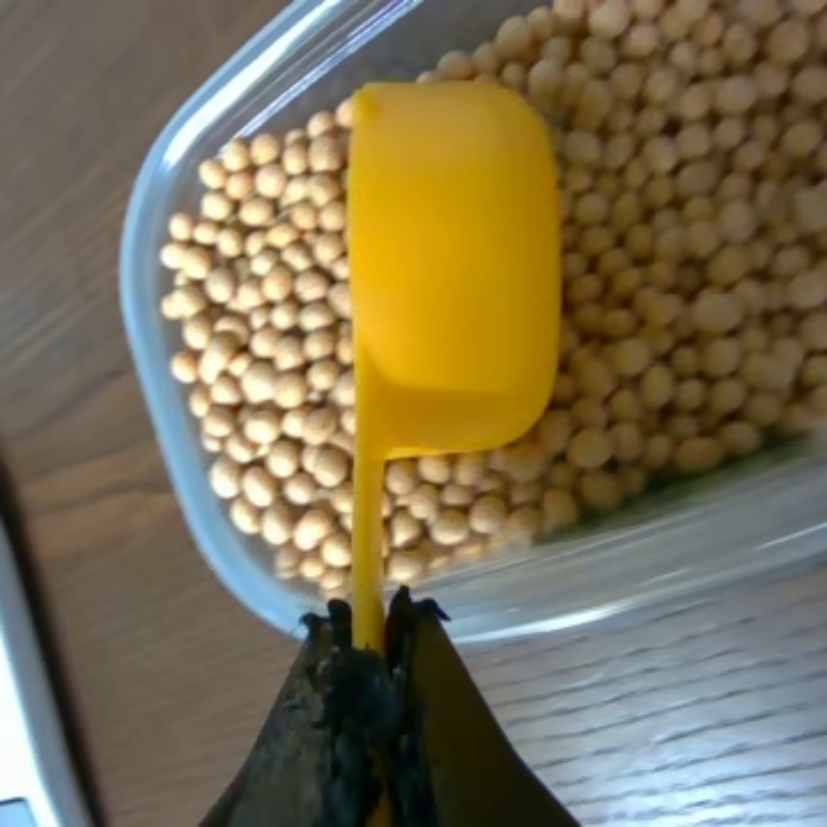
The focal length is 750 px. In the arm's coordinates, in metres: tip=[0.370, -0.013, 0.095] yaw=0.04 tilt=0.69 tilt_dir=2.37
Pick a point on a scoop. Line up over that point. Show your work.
Scoop: pixel (455, 203)
Spot straight below the gripper: (454, 626)
Offset right in the image ≈ 0.009 m
Offset up in the image ≈ 0.065 m
Image right, in the arm's axes = (cos(yaw), sin(yaw)) = (cos(0.04), sin(0.04)) = (0.999, 0.040)
Image up, in the arm's axes = (-sin(yaw), cos(yaw)) = (-0.040, 0.999)
Move = offset right × image right + offset up × image up = 0.009 × (0.999, 0.040) + 0.065 × (-0.040, 0.999) = (0.006, 0.065) m
Target = tip + move = (0.370, -0.013) + (0.006, 0.065) = (0.376, 0.052) m
Distance to move = √(0.006² + 0.065²) = 0.065 m
Lined up before the move (within 0.02 m)? 0.065 ≥ 0.02, so no
